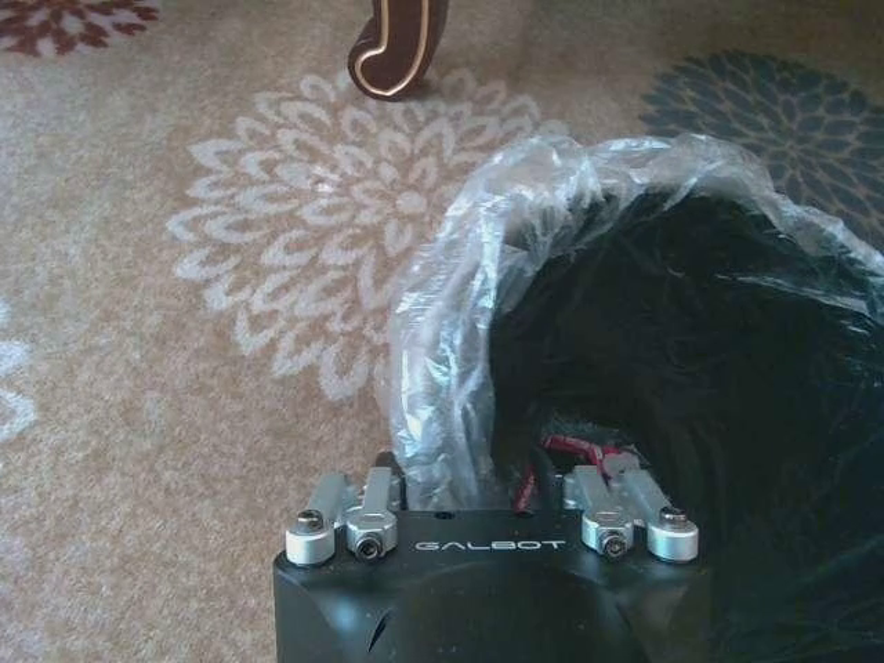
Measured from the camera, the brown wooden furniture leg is 567 mm away.
